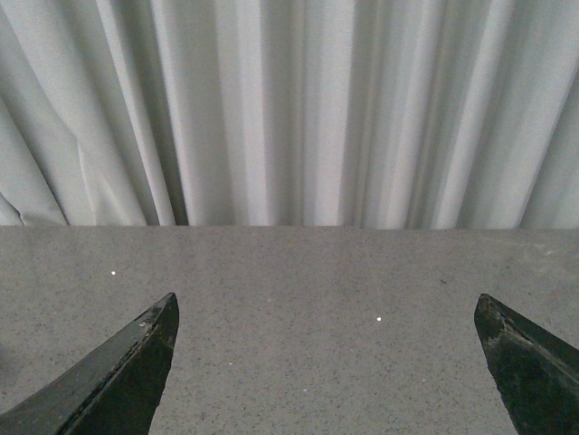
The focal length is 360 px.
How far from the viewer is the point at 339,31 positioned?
52.8cm

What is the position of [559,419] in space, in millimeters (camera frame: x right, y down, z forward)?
(54, 40, 72)

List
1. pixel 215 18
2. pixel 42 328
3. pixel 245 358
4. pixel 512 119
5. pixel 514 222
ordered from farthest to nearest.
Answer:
pixel 514 222 → pixel 512 119 → pixel 215 18 → pixel 42 328 → pixel 245 358

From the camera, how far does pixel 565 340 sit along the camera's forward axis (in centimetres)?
44.1

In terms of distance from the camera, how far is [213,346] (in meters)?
0.440

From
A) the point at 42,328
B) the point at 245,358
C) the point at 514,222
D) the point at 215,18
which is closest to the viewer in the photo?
the point at 245,358

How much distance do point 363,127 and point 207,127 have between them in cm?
27.3

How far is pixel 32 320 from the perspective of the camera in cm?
48.0

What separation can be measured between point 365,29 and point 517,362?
563 mm

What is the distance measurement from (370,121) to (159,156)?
0.385 metres

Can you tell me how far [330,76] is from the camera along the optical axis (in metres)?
0.568

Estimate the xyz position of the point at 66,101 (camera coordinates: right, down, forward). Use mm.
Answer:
(-345, -186, 550)

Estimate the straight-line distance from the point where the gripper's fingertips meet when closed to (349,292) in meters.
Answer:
0.435

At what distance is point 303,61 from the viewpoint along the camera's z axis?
0.585m

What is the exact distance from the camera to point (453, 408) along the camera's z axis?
367 millimetres

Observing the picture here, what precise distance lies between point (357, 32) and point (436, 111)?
196 millimetres

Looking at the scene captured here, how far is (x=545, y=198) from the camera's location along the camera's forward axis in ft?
2.235

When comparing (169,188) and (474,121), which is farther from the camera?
(169,188)

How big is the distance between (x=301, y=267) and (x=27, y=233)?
20.46 inches

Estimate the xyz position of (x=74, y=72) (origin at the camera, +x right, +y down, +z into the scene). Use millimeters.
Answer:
(-324, -224, 538)

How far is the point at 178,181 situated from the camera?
0.693 m

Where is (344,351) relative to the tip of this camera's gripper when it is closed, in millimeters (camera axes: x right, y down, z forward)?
(57, 132, 330)

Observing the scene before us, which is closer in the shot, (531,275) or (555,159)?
(531,275)

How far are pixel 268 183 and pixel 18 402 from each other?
0.454 metres

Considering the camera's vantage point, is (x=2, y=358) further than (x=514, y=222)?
No

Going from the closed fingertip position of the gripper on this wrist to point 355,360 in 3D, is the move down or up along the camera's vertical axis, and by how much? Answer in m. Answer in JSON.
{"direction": "down", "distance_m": 0.139}

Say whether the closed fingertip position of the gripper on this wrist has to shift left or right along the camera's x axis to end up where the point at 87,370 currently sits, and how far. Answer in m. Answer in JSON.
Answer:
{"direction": "left", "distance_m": 0.047}
